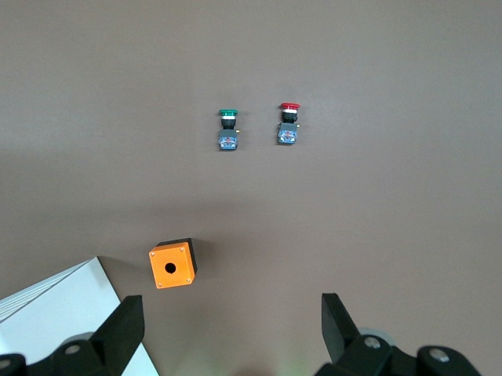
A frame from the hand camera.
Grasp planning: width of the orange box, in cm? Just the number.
8.4
